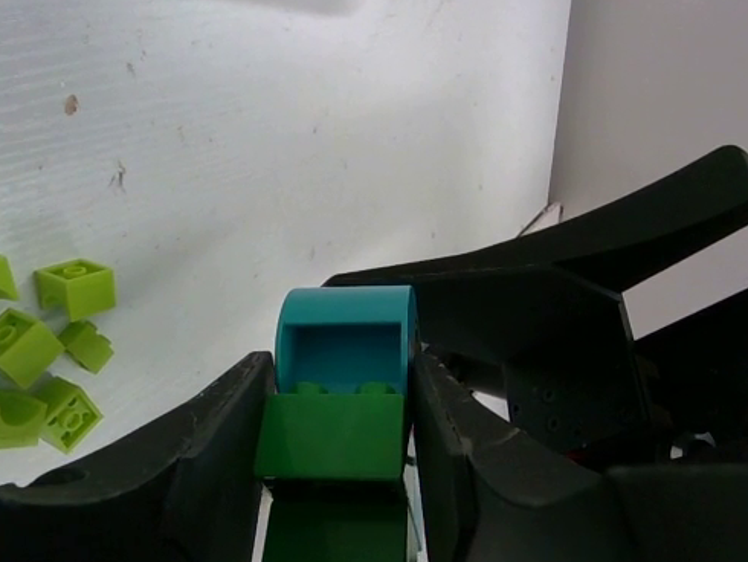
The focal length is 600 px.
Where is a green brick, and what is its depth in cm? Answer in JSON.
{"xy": [318, 436], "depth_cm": 12.4}
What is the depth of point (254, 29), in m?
0.229
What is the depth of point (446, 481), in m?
0.084
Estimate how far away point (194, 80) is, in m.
0.210
